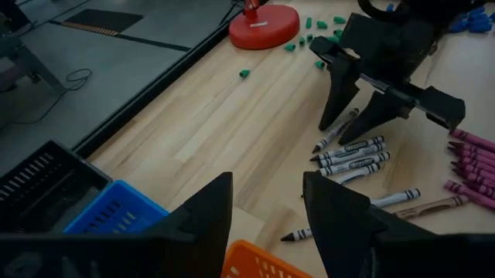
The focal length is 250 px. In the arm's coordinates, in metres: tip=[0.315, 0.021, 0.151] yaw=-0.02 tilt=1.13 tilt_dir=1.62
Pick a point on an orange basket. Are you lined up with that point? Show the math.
Orange basket: at (255, 259)
Where the gripper would land, going straight down: (284, 263)
Gap right in the picture ≈ -0.022 m
Gap up in the picture ≈ 0.009 m
Picture right, in the arm's axes = (cos(yaw), sin(yaw)) = (cos(-0.02), sin(-0.02)) = (1.000, -0.020)
Picture up, in the arm's axes = (-sin(yaw), cos(yaw)) = (0.020, 1.000)
Move = gap right × picture right + gap up × picture up = -0.022 × (1.000, -0.020) + 0.009 × (0.020, 1.000) = (-0.022, 0.009) m
New position = tip + move = (0.315, 0.021) + (-0.022, 0.009) = (0.293, 0.030) m
Distance to move = √((-0.022)² + 0.009²) = 0.024 m
Lined up (within 0.02 m)? 0.024 ≥ 0.02, so no
